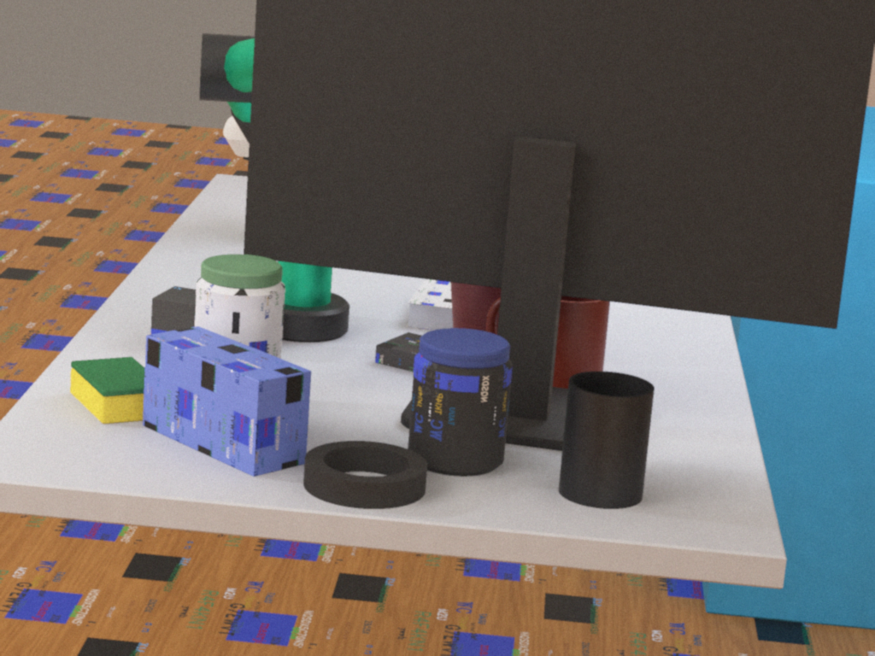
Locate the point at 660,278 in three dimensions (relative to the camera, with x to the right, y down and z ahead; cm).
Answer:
(21.3, -4.8, 199.4)

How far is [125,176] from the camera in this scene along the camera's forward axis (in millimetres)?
5842

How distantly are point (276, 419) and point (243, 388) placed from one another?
0.04 meters

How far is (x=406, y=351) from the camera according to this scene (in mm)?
2180

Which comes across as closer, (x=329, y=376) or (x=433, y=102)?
(x=433, y=102)

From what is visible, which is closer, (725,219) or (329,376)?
(725,219)

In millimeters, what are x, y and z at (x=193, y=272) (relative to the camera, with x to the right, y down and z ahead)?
(-292, -67, 2502)

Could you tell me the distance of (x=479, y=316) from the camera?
2.22 m

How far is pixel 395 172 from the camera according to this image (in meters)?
2.02

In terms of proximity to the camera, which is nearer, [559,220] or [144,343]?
[559,220]

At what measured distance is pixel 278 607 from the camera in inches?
121.84

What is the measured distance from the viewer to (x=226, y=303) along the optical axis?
1.95 m

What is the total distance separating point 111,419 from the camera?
76.75 inches

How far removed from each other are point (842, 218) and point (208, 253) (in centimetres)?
92.4

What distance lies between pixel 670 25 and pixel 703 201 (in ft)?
0.55

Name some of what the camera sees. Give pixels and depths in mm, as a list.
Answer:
- box (226, 400): 1856 mm

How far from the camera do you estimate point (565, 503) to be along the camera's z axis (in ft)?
6.04

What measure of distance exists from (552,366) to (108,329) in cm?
51.9
